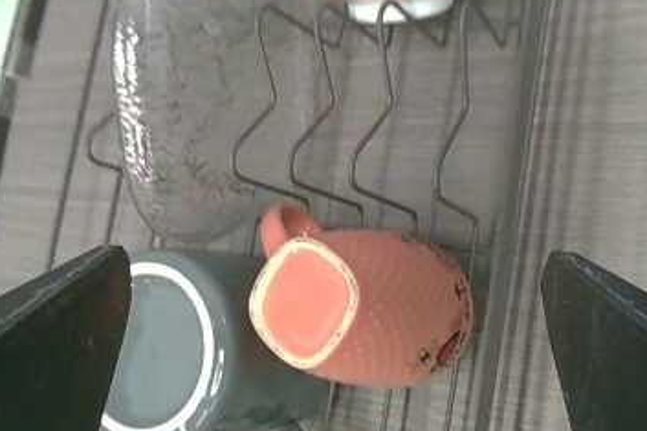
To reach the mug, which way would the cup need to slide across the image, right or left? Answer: left
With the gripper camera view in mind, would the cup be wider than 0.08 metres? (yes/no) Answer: no
